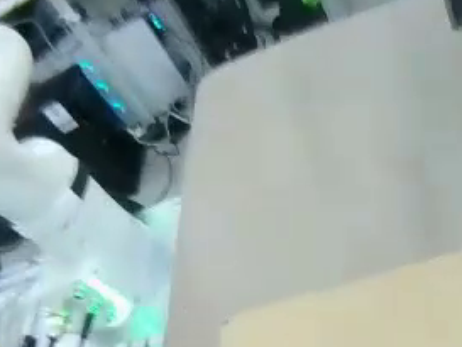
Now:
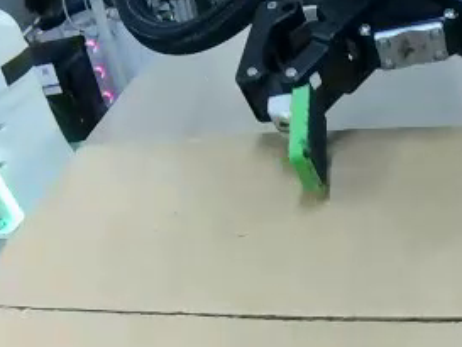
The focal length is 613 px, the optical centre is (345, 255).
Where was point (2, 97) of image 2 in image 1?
[80, 213]
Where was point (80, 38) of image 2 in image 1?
[74, 66]
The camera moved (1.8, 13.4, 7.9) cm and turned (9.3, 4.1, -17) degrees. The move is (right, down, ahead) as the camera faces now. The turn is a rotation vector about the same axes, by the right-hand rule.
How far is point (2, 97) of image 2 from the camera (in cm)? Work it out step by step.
Match in image 1: (80, 213)
Lens distortion: too large to triangulate
Depth ≈ 57.5 cm
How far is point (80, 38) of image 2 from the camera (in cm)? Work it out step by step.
Match in image 1: (74, 66)
Lens distortion: too large to triangulate
Depth ≈ 189.2 cm
